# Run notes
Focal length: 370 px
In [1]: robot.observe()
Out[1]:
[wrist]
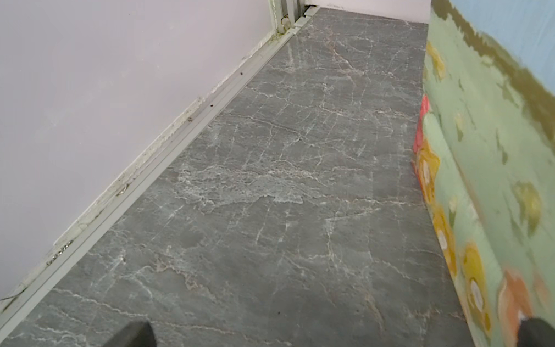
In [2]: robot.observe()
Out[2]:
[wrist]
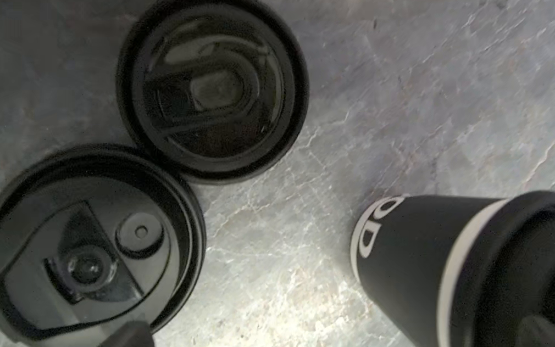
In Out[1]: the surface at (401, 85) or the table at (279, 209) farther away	the surface at (401, 85)
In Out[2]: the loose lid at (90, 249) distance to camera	6.6 in
